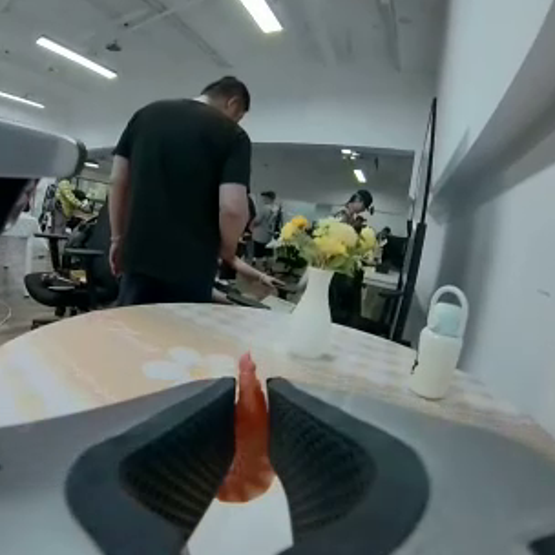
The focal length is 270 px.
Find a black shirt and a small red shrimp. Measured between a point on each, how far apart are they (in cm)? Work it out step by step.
Black shirt: at (179, 196), depth ~ 86.4 cm
Small red shrimp: at (249, 440), depth ~ 9.6 cm
Difference in the image plane ~ 33.1 cm
Depth difference = 86.4 - 9.6 = 76.8 cm
Straight-line distance = sqrt(difference in the image plane**2 + depth difference**2) = sqrt(33.1**2 + 76.8**2) = 83.6 cm
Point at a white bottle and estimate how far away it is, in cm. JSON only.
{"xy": [440, 342], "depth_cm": 45.0}
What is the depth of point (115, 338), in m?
0.531
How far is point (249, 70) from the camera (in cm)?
366.9
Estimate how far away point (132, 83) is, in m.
4.765
